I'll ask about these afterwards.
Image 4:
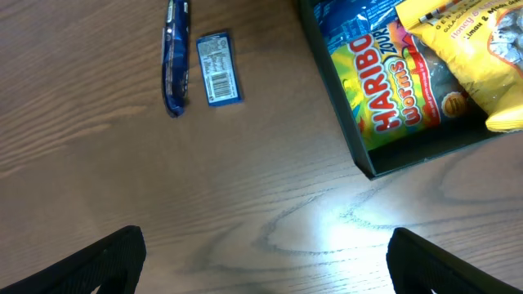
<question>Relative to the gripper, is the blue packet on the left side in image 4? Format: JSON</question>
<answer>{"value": true}</answer>
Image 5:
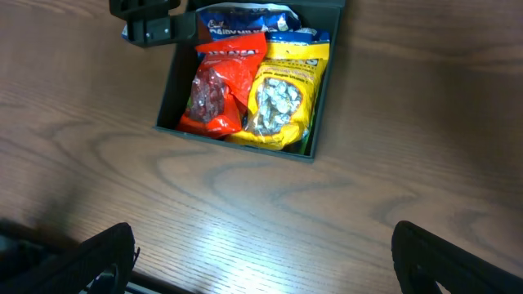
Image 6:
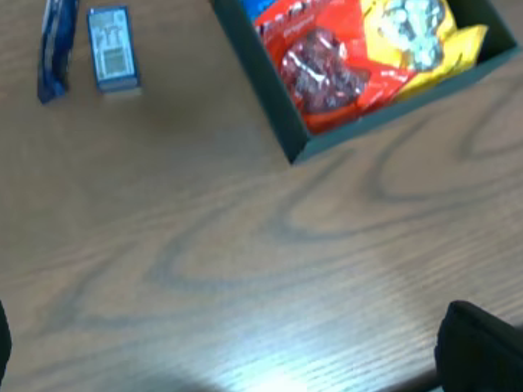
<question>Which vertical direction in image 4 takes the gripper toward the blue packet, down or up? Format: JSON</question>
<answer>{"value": "up"}</answer>
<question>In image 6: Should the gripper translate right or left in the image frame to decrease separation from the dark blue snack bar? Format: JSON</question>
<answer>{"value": "left"}</answer>
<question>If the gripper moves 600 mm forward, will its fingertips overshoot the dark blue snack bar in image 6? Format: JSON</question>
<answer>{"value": true}</answer>
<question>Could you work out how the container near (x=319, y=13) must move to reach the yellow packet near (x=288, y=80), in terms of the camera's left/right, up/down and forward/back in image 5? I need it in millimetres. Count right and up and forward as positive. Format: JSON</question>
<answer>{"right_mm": -37, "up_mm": -81, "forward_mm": 3}</answer>
